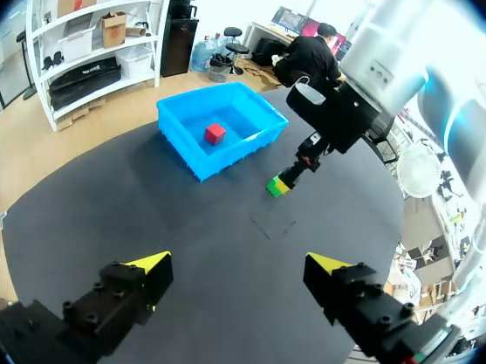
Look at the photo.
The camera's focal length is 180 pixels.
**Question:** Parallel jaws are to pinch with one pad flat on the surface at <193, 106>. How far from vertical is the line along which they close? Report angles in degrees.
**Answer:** About 86°

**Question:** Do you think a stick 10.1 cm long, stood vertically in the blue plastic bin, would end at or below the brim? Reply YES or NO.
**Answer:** NO

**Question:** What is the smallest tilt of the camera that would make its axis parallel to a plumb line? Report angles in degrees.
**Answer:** About 37°

